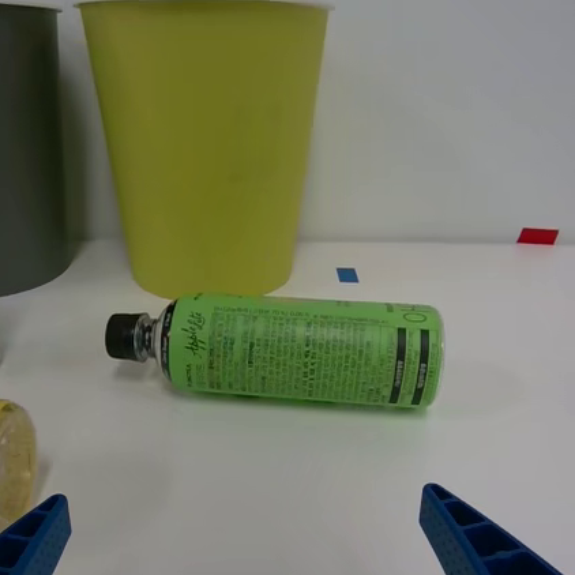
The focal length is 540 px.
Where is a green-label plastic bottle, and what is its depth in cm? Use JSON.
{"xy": [226, 344], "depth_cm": 31.3}
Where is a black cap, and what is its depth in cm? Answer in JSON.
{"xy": [119, 335], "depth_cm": 34.0}
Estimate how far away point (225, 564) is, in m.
0.238
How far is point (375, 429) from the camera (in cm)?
32.3
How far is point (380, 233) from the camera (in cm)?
62.4
